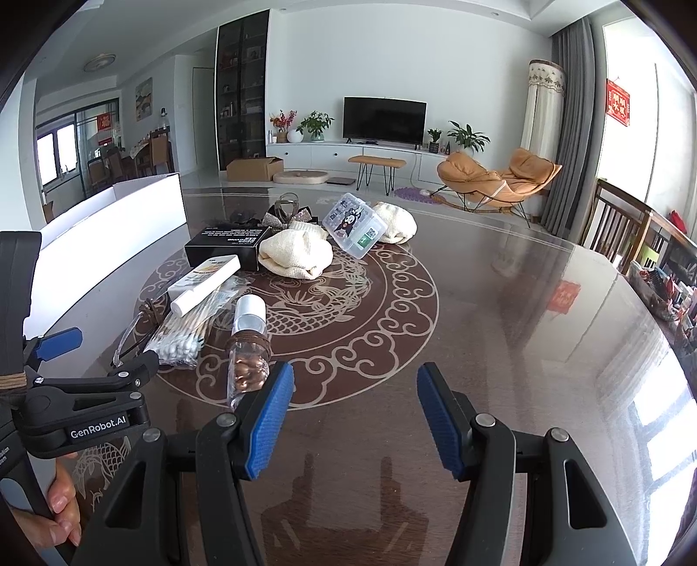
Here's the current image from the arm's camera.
> camera to the spot at pixel (410, 165) distance pls
[m] Number only.
2.46
> Tell me which of the spot at pixel (247, 297) and the spot at pixel (500, 181) is more distant from the lens.
spot at pixel (500, 181)
> I'm checking: the spot at pixel (230, 143) further than 1 m from the camera?
Yes
